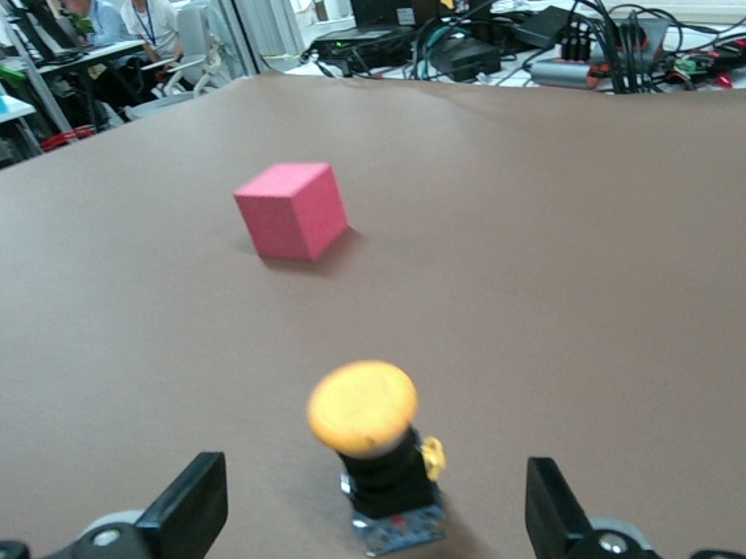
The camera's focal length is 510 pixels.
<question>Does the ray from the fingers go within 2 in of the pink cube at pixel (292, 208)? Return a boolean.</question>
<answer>false</answer>
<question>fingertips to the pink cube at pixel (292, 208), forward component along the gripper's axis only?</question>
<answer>0.234 m</answer>
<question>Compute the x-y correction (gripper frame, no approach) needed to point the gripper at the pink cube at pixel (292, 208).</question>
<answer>0.079 m left, then 0.106 m up</answer>
